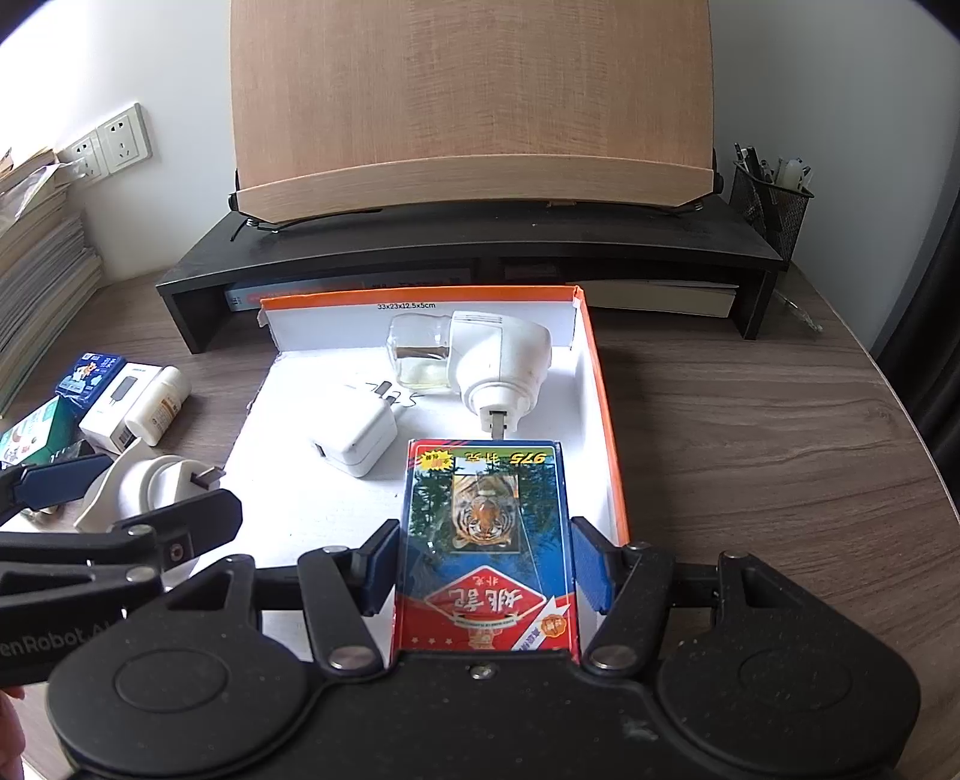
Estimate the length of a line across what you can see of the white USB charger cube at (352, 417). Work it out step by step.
Actual size ≈ 4.5 cm
Endpoints: (322, 456), (373, 391)
Size in pixels = sqrt((373 - 322)^2 + (456 - 391)^2) = 83 px
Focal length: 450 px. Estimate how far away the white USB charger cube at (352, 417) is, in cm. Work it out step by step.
Depth = focal length * actual size / size in pixels = 450 * 4.5 / 83 = 24.4 cm
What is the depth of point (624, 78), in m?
0.25
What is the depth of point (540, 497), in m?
0.14
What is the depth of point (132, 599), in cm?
6.5
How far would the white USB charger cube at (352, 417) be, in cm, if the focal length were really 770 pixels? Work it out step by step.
Depth = focal length * actual size / size in pixels = 770 * 4.5 / 83 = 41.7 cm
